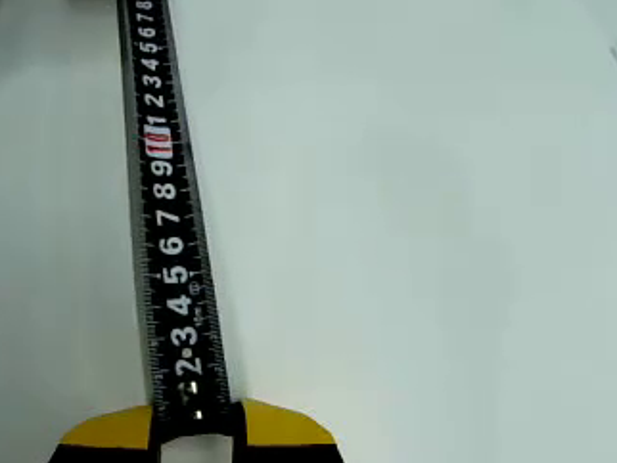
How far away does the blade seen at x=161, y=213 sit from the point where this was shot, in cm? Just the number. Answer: 12.3
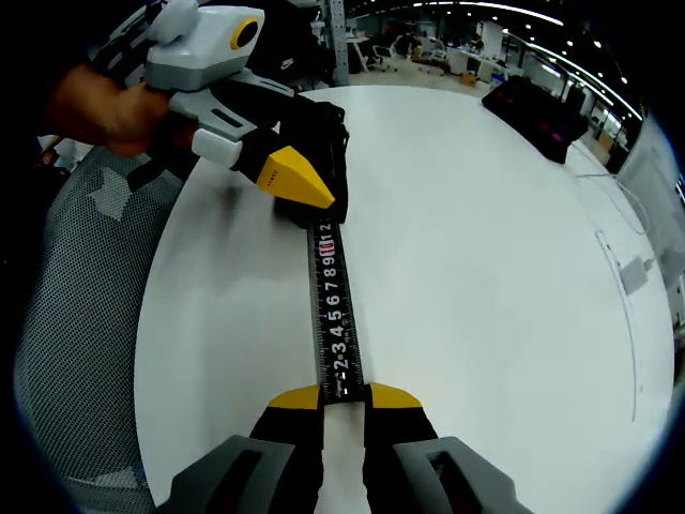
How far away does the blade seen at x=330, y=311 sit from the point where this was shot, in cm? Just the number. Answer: 12.2
